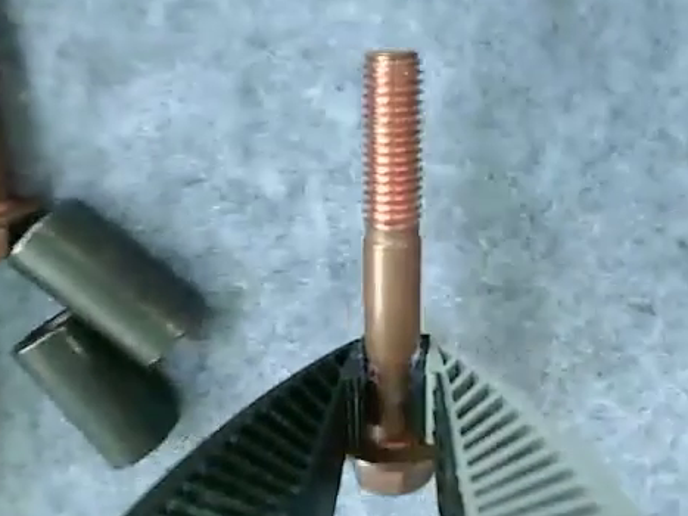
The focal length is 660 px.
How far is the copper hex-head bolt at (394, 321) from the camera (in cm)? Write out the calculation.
Actual size ~ 7.5 cm
Opposite edges: (394, 50), (394, 493)
Apparent size = 493 - 50 = 443 px
Depth = focal length * actual size / apparent size = 660 * 7.5 / 443 = 11.2 cm
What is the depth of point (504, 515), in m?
0.083
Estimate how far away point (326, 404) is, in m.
0.110
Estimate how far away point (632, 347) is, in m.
0.141
